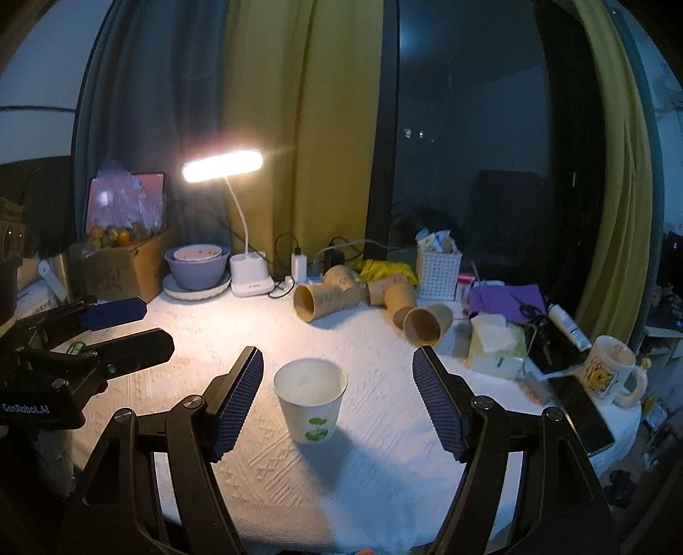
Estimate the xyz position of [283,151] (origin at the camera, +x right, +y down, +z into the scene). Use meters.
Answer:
(-0.125, -0.295, 0.549)

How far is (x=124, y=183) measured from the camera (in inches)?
18.12

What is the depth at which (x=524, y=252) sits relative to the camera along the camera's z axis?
0.888 m

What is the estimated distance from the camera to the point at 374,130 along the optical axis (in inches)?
20.89

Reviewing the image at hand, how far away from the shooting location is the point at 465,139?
0.657 metres

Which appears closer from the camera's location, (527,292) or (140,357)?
(140,357)

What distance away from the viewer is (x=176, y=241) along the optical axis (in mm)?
605

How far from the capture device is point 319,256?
655 mm

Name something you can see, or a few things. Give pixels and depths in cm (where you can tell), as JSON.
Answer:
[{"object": "tissue pack", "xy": [495, 346], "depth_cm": 33.3}, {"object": "cardboard box", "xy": [124, 269], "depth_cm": 42.7}, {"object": "white mug", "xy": [611, 376]}, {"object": "lit desk lamp", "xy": [222, 167], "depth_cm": 42.0}, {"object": "phone", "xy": [585, 414]}, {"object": "blue bowl", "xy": [197, 267], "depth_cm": 51.4}]

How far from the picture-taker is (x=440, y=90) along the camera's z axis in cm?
58.8

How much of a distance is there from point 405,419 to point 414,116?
0.711 m

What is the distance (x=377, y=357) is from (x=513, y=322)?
1.005ft

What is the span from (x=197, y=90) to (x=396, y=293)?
26.59 inches

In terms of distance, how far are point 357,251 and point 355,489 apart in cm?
56.6

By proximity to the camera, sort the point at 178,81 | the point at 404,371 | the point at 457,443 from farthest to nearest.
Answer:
the point at 178,81
the point at 404,371
the point at 457,443

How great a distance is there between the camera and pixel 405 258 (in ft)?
2.366

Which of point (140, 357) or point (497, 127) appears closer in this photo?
point (140, 357)

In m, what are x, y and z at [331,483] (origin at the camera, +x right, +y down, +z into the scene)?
(-0.007, 0.202, 0.203)
